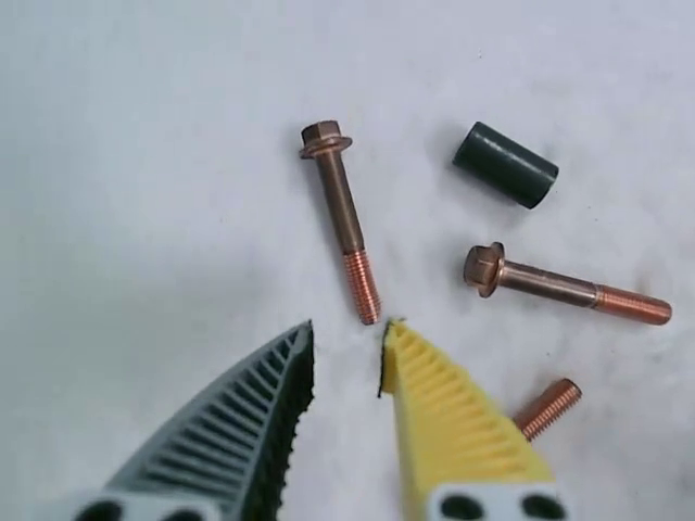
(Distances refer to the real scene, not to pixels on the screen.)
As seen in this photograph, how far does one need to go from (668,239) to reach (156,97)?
0.608 feet

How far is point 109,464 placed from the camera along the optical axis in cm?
18.0

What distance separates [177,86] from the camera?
176 millimetres

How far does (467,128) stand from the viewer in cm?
17.3

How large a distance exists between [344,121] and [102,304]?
10.9 cm

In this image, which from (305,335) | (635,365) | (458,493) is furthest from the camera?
(635,365)

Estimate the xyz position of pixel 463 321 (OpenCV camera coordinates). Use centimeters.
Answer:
(4.4, 2.4, 17.4)

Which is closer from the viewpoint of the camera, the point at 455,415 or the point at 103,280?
the point at 455,415

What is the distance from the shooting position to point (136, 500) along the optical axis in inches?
2.90

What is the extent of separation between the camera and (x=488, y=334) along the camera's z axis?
0.571ft

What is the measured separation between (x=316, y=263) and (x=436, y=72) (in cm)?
7.9

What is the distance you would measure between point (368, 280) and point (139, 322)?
8.4 cm

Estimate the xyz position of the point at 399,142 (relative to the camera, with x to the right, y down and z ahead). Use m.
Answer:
(0.021, -0.040, 0.174)

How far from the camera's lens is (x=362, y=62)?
17.3 centimetres

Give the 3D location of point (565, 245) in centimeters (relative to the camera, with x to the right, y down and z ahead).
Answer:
(7.9, -0.3, 17.2)

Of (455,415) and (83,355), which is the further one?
(83,355)

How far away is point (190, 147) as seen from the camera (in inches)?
6.94

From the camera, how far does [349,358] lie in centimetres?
17.6

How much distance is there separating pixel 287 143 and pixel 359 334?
73mm

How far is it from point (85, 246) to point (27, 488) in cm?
9.2

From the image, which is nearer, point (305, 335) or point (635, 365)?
point (305, 335)

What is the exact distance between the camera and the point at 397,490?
17.6 centimetres

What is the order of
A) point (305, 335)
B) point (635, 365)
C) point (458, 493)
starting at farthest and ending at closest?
point (635, 365), point (305, 335), point (458, 493)
